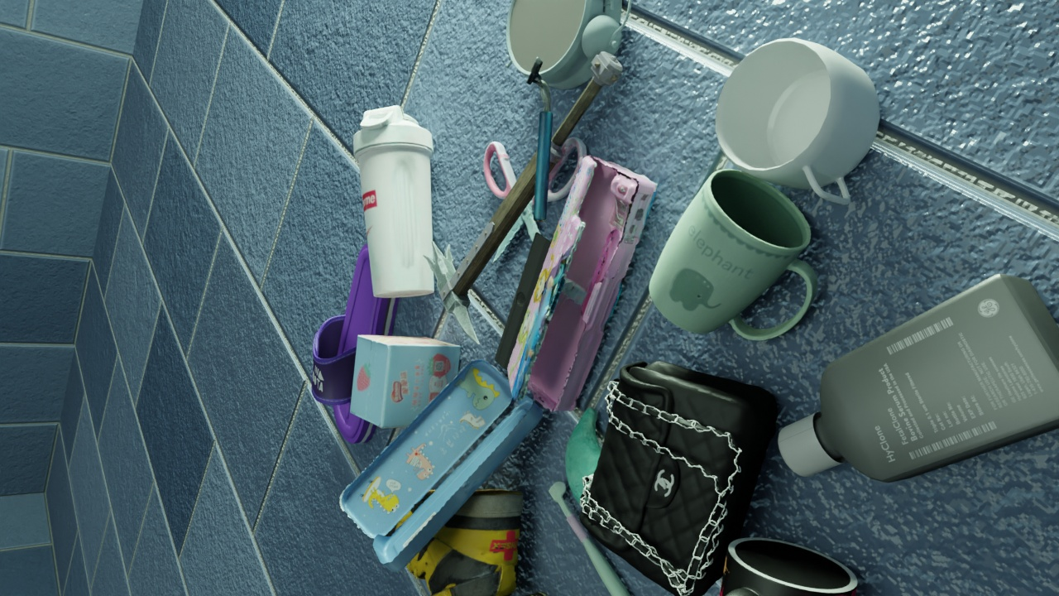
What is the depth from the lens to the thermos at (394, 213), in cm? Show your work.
Opposite edges: (393, 106), (394, 298)
Real size across the line of sight ≈ 22.8 cm
Size in pixels = √((394 - 393)² + (298 - 106)²) = 192 px
Focal length ≈ 760 px
Distance = focal length · real size / size in pixels = 760 · 22.8 / 192 = 90.2 cm
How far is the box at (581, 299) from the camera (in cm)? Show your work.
Opposite edges: (624, 167), (536, 401)
Real size across the line of sight ≈ 22.7 cm
Size in pixels = √((624 - 536)² + (401 - 167)²) = 250 px
Distance = focal length · real size / size in pixels = 760 · 22.7 / 250 = 69.0 cm
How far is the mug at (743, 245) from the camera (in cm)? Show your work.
Opposite edges: (736, 169), (737, 334)
Real size across the line of sight ≈ 12.0 cm
Size in pixels = √((737 - 736)² + (334 - 169)²) = 165 px
Distance = focal length · real size / size in pixels = 760 · 12.0 / 165 = 55.3 cm
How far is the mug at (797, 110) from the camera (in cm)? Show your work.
Opposite edges: (723, 86), (873, 142)
Real size across the line of sight ≈ 10.9 cm
Size in pixels = √((873 - 723)² + (142 - 86)²) = 160 px
Distance = focal length · real size / size in pixels = 760 · 10.9 / 160 = 51.8 cm
